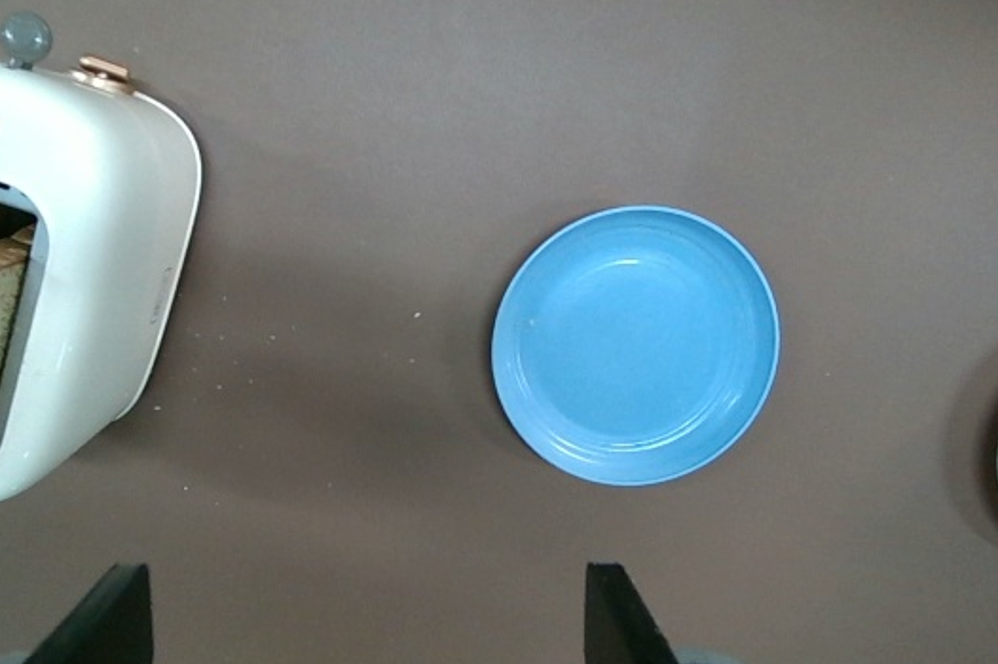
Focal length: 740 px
For someone facing the lens head-on, which arm, left or right, could reach the toaster without crossing their body? Answer in JSON.
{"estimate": "right"}
If the two vertical halves of the frame changed places, would the toaster be found to the right of the centre line? Answer in JSON.
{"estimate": "yes"}
